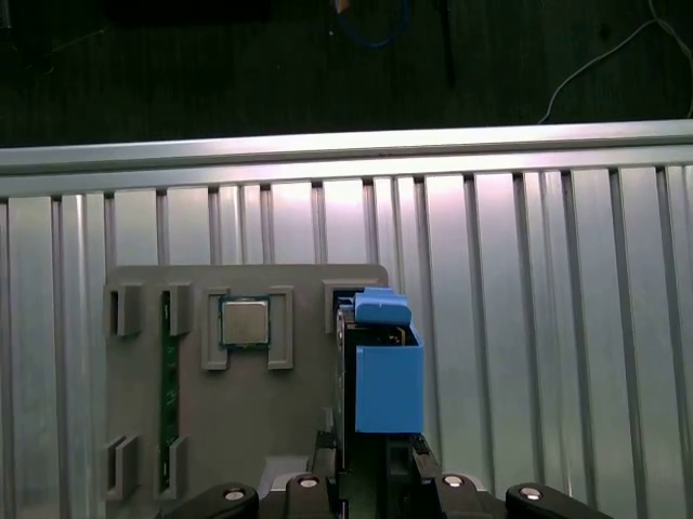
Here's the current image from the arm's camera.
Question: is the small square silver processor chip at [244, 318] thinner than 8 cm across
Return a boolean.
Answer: true

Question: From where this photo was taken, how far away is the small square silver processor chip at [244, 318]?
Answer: 298 mm

